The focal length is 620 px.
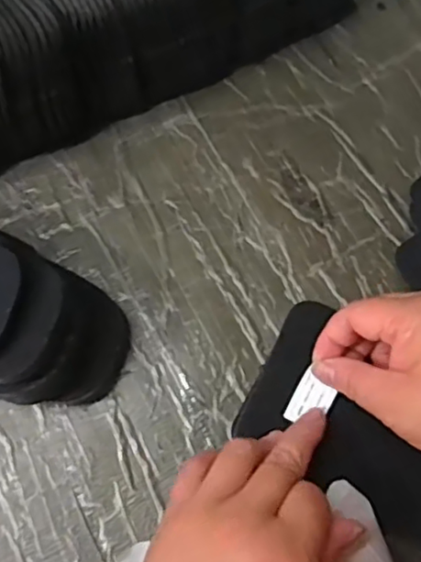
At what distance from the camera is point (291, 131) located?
1.517 feet

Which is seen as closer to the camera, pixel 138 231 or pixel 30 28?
pixel 30 28

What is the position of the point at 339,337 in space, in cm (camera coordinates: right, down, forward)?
(6.9, 3.0, 33.8)

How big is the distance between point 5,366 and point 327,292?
215 millimetres

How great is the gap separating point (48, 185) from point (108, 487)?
0.216 metres

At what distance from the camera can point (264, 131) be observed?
46.3cm

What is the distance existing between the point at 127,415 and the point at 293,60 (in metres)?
0.299

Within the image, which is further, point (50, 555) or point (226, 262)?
point (226, 262)

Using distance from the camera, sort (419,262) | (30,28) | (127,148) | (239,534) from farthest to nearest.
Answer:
(127,148), (419,262), (30,28), (239,534)

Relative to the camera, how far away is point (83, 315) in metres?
0.385

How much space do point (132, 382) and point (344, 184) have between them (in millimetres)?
206

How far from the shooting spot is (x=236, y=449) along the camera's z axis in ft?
1.010

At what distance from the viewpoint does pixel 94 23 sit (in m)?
0.376

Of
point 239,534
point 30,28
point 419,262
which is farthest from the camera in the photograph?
point 419,262

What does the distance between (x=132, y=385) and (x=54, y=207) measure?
0.142 metres

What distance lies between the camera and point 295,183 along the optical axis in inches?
17.71

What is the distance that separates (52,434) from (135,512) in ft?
0.233

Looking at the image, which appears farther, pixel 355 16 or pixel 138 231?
pixel 355 16

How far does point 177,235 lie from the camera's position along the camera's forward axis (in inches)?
17.20

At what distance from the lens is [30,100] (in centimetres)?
39.5

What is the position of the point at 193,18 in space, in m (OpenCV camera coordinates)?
(-0.011, -0.178, 0.408)

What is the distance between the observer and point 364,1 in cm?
49.9

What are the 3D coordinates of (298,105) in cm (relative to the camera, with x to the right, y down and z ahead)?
(6.7, -13.5, 47.0)
